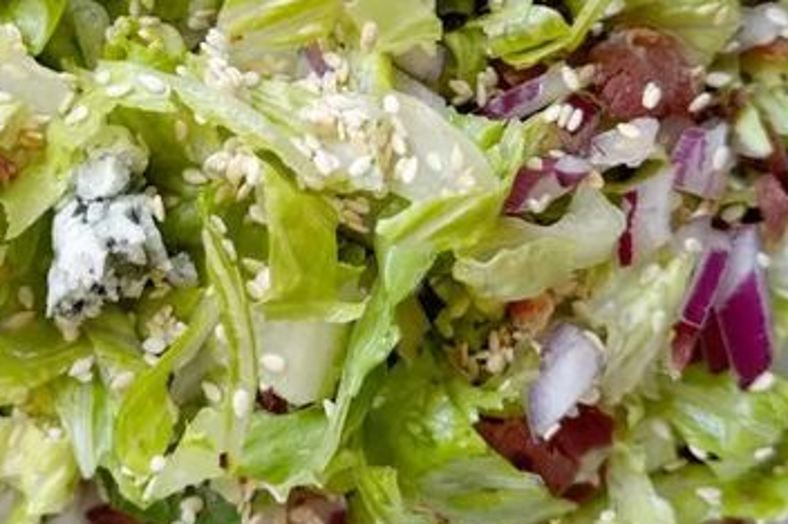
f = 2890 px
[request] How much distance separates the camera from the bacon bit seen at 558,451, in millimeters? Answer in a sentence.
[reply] The distance from the camera to the bacon bit seen at 558,451 comes out to 377 millimeters.
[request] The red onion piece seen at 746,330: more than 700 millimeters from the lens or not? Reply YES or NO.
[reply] NO
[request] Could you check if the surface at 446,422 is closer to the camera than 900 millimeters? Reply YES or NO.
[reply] YES
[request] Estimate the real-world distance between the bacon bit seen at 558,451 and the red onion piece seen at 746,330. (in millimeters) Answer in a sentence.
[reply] The direct distance between the bacon bit seen at 558,451 and the red onion piece seen at 746,330 works out to 30 millimeters.
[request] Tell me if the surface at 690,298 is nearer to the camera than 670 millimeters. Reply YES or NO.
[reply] YES
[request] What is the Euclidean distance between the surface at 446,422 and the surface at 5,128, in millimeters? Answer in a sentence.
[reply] The actual distance between the surface at 446,422 and the surface at 5,128 is close to 67 millimeters.
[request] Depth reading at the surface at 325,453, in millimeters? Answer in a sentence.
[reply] The distance between the lens and the surface at 325,453 is 362 millimeters.
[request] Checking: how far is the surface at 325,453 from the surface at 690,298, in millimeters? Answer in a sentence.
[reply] In the real scene, the surface at 325,453 and the surface at 690,298 are separated by 54 millimeters, point to point.
